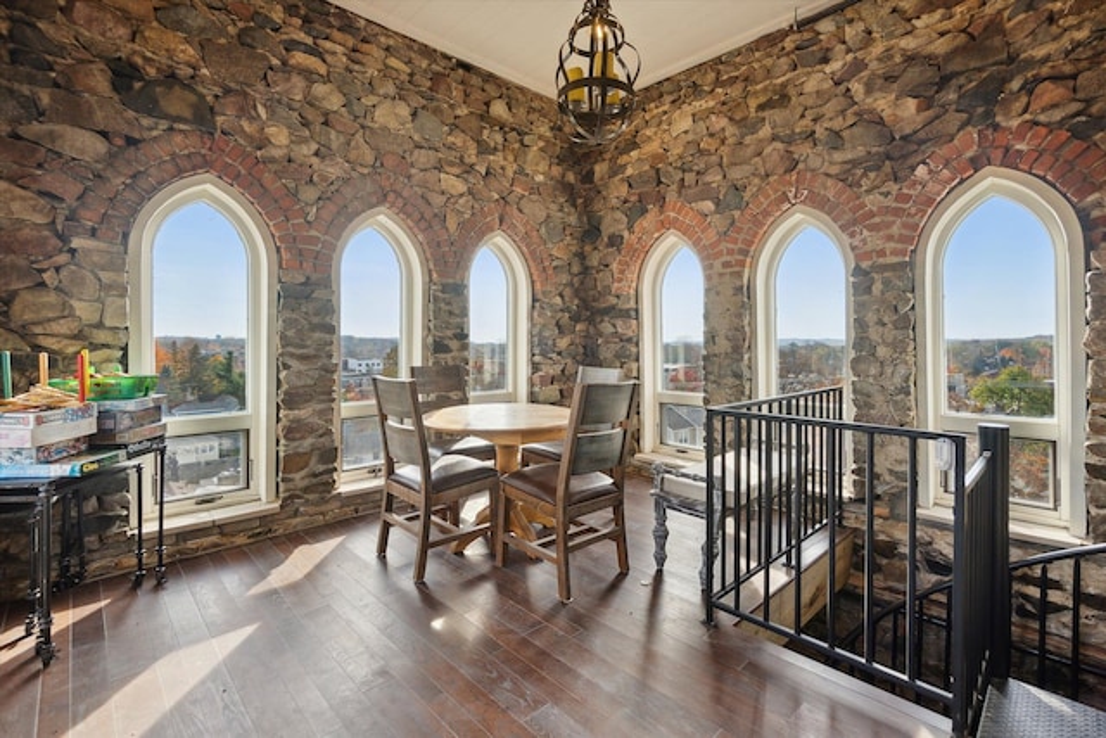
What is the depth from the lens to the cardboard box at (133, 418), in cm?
241.0
